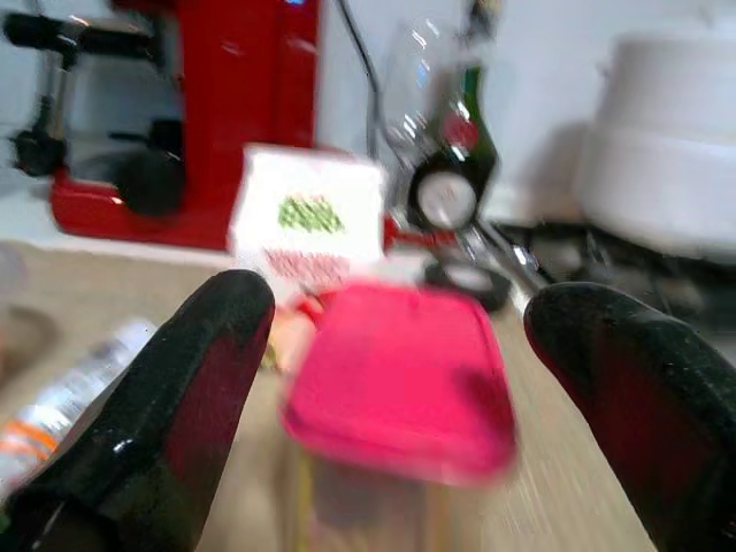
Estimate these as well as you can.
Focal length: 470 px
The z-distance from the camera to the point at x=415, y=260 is 0.402 m.
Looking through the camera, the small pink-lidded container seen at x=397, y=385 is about 0.121 m away.
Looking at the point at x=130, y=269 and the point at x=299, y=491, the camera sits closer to the point at x=299, y=491.
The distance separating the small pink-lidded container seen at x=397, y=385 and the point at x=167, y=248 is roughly 0.290 m.
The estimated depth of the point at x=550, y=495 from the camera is 0.181 m.
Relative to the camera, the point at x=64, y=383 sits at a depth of 0.161 m.
